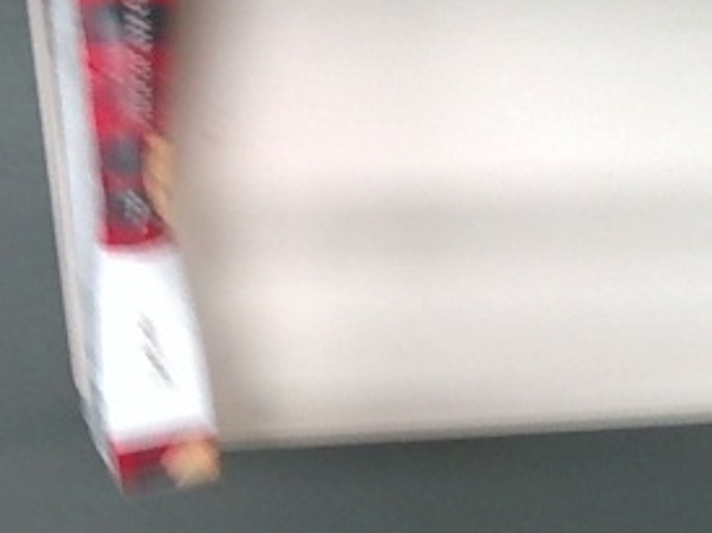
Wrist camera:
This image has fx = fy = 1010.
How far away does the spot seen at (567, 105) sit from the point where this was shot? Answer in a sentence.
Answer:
From where the picture was taken, the spot seen at (567, 105) is about 44.0 cm away.
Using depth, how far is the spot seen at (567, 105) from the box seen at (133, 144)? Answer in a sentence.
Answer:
The direct distance between the spot seen at (567, 105) and the box seen at (133, 144) works out to 18.6 cm.
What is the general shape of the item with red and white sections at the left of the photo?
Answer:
Long and rectangular
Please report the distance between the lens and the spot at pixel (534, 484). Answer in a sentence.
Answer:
The camera is separated from the spot at pixel (534, 484) by 47.1 cm.
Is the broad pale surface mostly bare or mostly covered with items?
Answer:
Mostly bare
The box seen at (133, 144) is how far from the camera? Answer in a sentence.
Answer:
The camera sees the box seen at (133, 144) at a depth of 36.1 cm.
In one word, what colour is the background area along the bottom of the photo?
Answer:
Grey
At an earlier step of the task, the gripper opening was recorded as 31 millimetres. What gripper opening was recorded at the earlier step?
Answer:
The recorded gripper opening was 31 millimetres.
